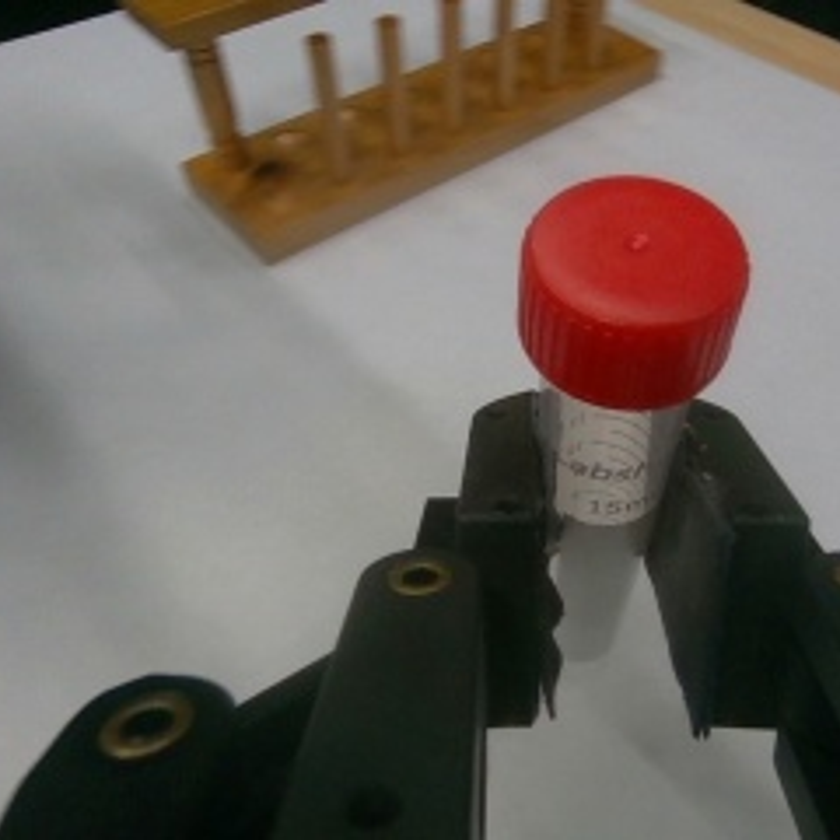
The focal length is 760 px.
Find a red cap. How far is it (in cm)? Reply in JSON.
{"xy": [635, 253], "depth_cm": 6.3}
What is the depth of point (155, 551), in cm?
22.5
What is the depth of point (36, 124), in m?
0.368
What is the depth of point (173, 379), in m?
0.268
